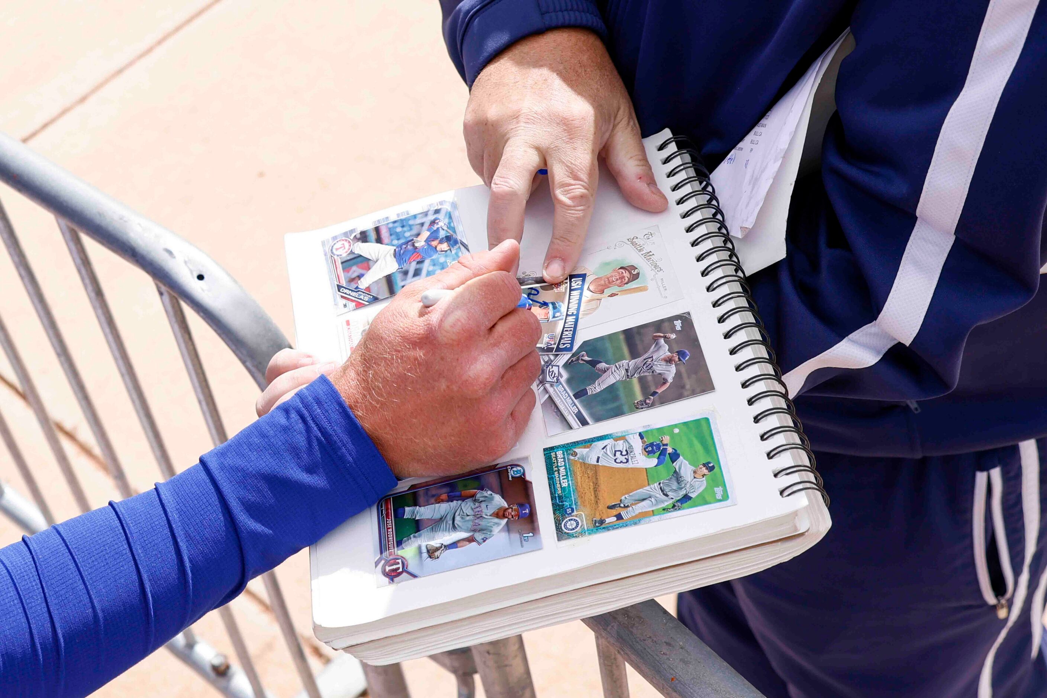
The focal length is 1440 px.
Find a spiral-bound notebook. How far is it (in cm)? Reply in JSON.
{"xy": [597, 436], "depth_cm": 71.1}
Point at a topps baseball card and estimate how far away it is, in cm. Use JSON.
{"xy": [634, 477], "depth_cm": 69.4}
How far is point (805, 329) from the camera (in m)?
0.726
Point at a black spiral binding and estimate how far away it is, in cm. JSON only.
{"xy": [748, 312], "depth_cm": 72.6}
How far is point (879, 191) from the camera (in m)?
0.689
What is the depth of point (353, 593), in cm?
68.7
